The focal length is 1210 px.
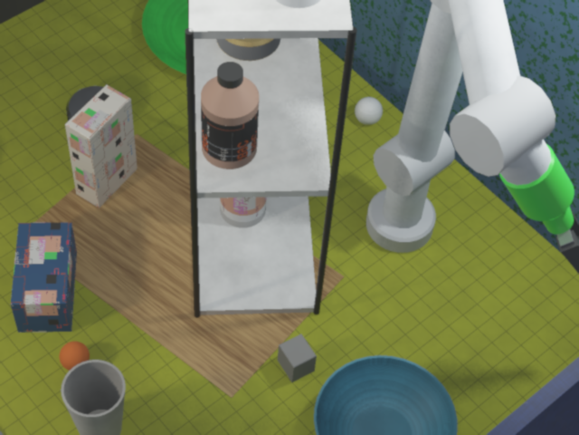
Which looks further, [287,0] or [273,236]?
[273,236]

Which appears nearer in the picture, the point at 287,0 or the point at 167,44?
the point at 287,0

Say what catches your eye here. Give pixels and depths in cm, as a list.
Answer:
- cup (95,397): 156.4 cm
- box (102,145): 168.5 cm

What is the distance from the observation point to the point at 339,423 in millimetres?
1585

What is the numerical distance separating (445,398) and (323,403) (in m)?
0.159

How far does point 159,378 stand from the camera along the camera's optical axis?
1.621m

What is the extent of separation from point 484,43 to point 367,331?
1.746ft

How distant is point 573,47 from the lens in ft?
5.146

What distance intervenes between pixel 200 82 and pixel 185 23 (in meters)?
0.473

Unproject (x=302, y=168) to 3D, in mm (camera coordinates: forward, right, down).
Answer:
(1474, 16, -60)

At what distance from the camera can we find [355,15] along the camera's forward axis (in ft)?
6.343

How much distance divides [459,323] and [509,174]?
438mm

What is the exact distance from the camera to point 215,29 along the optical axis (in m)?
1.225

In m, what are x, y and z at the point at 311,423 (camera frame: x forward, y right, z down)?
(1.594, 0.029, 0.270)

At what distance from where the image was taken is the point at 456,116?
1.257m

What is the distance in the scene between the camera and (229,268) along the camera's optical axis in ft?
5.614

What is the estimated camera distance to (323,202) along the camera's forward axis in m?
1.801
